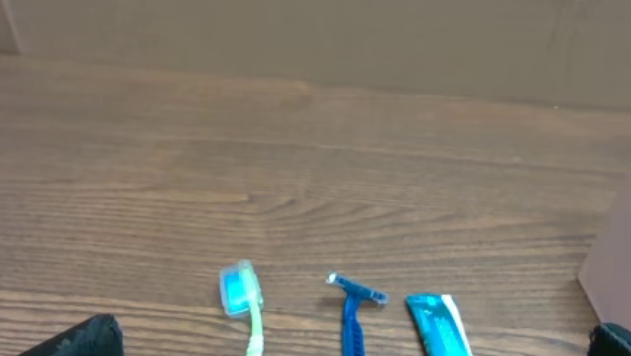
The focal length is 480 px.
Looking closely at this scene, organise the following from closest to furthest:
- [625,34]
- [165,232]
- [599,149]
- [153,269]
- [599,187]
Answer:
[153,269] < [165,232] < [599,187] < [599,149] < [625,34]

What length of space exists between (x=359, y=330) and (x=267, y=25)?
1.333 ft

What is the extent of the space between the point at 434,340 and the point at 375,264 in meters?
0.080

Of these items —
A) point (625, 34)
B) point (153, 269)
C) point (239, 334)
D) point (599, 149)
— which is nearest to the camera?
point (239, 334)

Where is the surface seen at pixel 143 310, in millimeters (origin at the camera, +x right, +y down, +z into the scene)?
(-106, 82, 305)

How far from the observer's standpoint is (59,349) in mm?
81

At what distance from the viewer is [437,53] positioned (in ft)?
1.876

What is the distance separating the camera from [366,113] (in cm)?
54.5

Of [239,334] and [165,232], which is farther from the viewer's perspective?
[165,232]

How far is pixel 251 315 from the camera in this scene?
0.293 meters

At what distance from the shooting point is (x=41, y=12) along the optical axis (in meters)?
0.596

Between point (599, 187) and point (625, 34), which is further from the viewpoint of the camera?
point (625, 34)

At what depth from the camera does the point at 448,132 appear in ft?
1.695

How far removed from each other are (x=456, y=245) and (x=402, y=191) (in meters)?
0.077

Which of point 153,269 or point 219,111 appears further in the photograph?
point 219,111

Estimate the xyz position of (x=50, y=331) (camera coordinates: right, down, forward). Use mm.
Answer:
(-153, 89, 290)

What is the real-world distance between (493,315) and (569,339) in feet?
0.161

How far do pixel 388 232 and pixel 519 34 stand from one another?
33.7 cm

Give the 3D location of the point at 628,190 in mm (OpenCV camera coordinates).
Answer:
(198, 8, 281)

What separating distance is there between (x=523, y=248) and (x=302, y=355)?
7.74 inches

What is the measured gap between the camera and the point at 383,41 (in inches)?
22.46

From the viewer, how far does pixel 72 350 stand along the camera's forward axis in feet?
0.273

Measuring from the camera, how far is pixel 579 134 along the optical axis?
52.9cm
